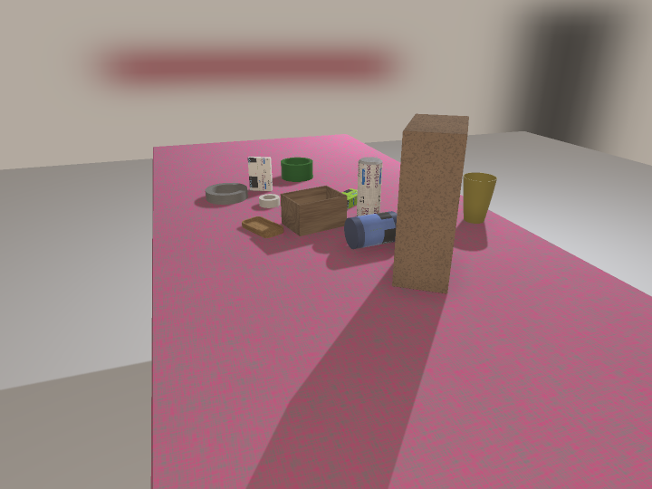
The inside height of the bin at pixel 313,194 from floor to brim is 7 centimeters.
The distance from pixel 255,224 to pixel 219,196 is 17 centimeters.
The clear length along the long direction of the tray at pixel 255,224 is 9 centimeters.
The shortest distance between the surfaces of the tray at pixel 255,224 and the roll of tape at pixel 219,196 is 14 centimeters.
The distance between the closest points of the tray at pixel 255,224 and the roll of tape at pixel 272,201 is 9 centimeters.
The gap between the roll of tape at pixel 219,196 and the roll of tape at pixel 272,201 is 5 centimeters.
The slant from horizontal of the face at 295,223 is 90 degrees.
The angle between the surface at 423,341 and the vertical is 90 degrees.
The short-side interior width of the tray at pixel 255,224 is 5 centimeters.
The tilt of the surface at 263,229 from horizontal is 5 degrees.
